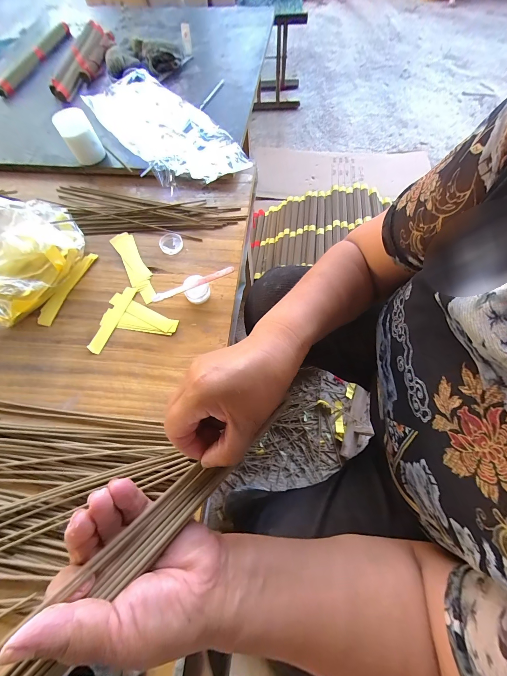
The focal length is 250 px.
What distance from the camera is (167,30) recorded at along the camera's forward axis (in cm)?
76.7

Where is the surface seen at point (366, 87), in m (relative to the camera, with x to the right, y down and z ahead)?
(0.569, -1.259, 1.277)

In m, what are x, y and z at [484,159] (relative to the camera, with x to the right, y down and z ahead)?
(0.151, -0.116, 0.165)

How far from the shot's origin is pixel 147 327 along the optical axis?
36.9cm

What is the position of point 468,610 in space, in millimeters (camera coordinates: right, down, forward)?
(139, 177, 165)

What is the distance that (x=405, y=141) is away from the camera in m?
1.112

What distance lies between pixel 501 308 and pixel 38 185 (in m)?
0.723

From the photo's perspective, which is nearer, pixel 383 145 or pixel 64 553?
pixel 64 553

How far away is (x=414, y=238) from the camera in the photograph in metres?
0.218

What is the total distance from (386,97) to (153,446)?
1782 mm

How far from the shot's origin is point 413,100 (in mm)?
1221

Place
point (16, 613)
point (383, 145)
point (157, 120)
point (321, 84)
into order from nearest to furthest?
point (16, 613)
point (157, 120)
point (383, 145)
point (321, 84)

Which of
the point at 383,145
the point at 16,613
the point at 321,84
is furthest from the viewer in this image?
the point at 321,84

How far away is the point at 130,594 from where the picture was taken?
14.8 centimetres

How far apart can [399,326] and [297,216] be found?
70.6 cm

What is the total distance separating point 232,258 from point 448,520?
15.15 inches

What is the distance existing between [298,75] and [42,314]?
1742mm

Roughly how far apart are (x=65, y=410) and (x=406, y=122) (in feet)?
5.461

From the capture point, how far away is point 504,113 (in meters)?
0.159

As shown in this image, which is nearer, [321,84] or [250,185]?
[250,185]

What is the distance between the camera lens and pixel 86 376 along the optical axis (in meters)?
0.346

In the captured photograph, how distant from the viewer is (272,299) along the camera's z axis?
35.4 centimetres

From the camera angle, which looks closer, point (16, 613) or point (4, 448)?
point (16, 613)
